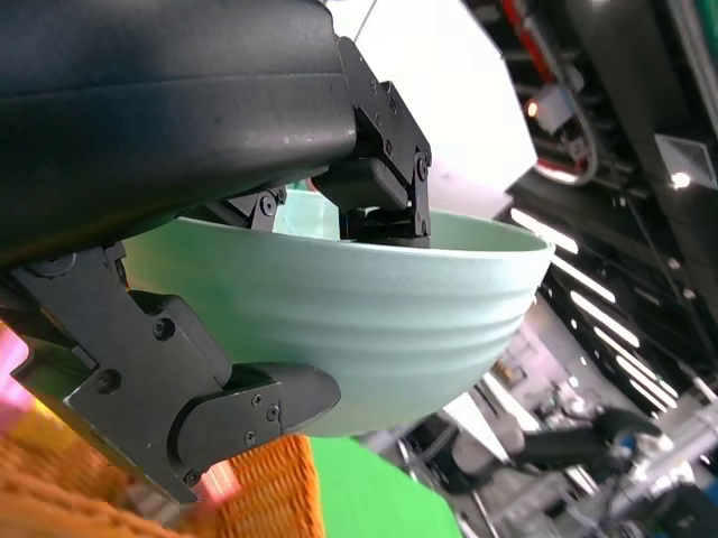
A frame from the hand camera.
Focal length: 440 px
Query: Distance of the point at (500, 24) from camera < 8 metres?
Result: Yes
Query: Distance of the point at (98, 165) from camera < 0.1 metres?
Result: Yes
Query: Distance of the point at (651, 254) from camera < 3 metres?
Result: No
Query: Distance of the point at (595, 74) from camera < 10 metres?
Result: Yes
